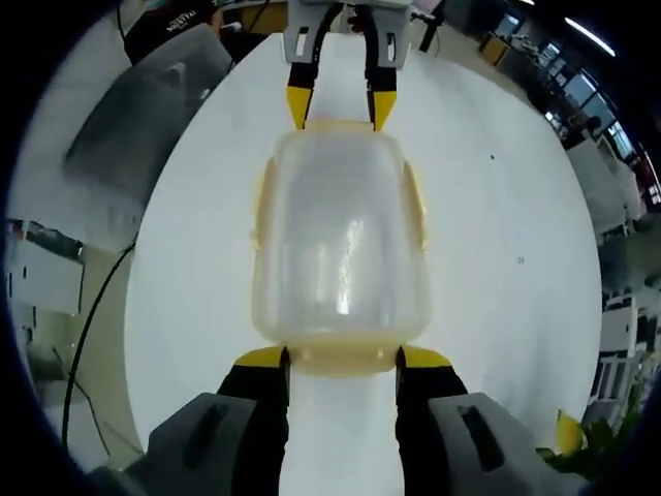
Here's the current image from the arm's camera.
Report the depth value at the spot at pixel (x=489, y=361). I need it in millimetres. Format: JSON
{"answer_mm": 223}

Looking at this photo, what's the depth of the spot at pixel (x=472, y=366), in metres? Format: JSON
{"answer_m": 0.220}

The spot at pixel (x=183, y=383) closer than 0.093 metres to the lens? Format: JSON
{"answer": false}

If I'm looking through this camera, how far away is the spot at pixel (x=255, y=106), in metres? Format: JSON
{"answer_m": 0.297}

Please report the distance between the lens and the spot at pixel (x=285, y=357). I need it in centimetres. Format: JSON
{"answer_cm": 9.7}

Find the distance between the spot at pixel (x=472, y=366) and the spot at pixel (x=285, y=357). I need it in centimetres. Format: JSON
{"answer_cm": 25.7}

